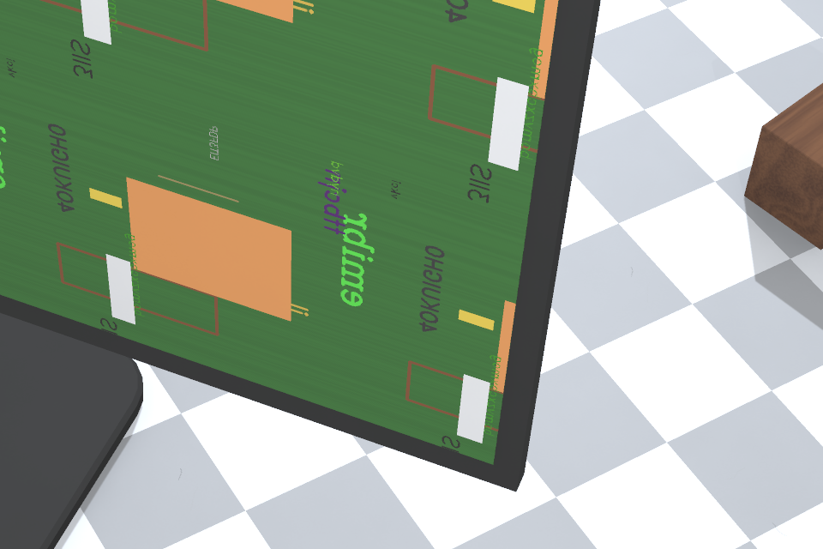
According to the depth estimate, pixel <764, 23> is 1.002 m from the camera.
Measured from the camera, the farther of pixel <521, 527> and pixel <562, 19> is pixel <521, 527>.
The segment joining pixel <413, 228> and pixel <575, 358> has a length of 0.294 m.
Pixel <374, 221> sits 0.567 m from the camera.
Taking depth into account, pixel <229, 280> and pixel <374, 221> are 0.068 m apart.
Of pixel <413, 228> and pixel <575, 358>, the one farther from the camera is pixel <575, 358>.
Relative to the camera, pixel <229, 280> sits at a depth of 0.613 m.
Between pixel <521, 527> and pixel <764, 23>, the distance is 0.351 m.
